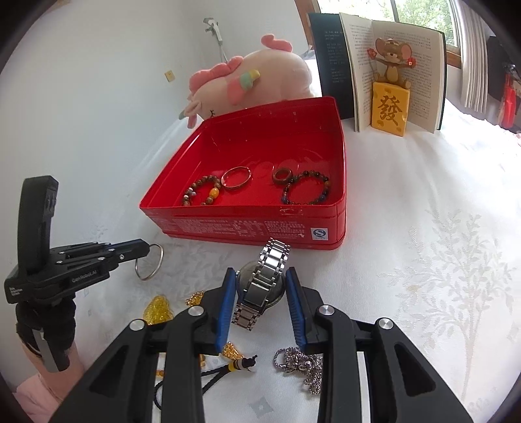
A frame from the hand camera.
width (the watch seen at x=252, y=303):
0.016 meters.
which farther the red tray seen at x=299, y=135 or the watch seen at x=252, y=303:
The red tray.
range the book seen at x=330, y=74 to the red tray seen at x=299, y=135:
0.129 meters.
